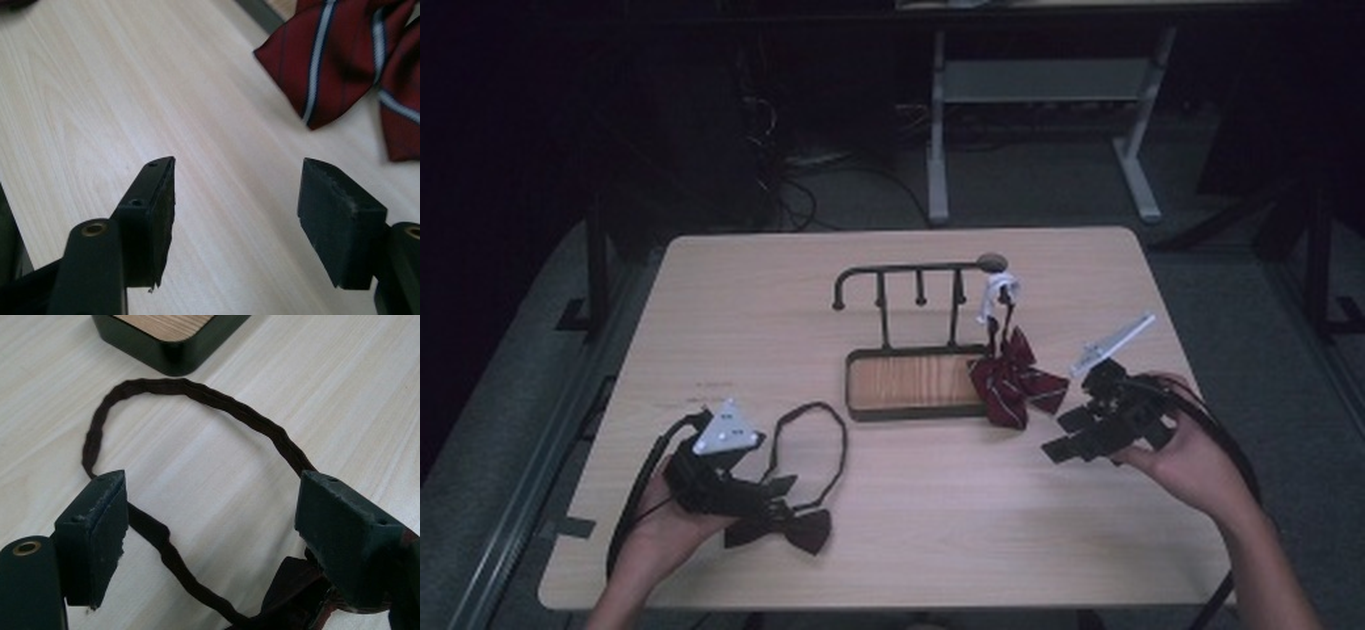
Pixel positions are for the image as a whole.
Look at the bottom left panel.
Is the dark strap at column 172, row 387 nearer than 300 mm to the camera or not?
Yes
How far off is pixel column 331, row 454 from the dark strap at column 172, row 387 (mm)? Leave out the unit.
110
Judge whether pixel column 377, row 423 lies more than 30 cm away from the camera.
No
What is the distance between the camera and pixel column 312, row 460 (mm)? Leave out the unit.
176
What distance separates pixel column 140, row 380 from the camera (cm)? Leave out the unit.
18.9
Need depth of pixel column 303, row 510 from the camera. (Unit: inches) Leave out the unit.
3.9
